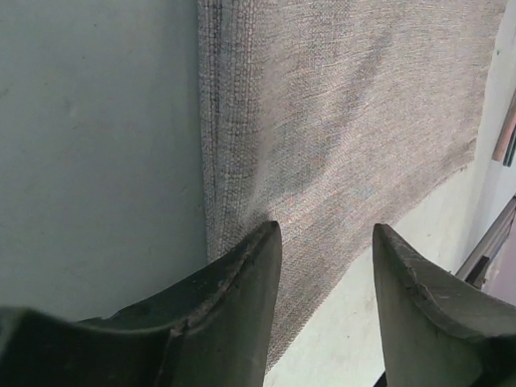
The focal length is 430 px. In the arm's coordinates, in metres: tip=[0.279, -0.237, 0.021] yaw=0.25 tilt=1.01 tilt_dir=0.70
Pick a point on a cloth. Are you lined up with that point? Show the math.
Cloth: pixel (348, 26)
Going straight down, the gripper lands at: (284, 220)
Offset right in the image ~ 0.040 m
Offset up in the image ~ 0.062 m
Image right, in the arm's axes = (cos(yaw), sin(yaw)) = (cos(0.25), sin(0.25)) = (0.969, 0.247)
Image up, in the arm's axes = (-sin(yaw), cos(yaw)) = (-0.247, 0.969)
Move = offset right * image right + offset up * image up = 0.040 * (0.969, 0.247) + 0.062 * (-0.247, 0.969) = (0.023, 0.070) m
Target = tip + move = (0.279, -0.237) + (0.023, 0.070) = (0.302, -0.167) m
Length of the move = sqrt(0.023**2 + 0.070**2) = 0.074 m
Lined up (within 0.02 m)? 0.074 >= 0.02, so no
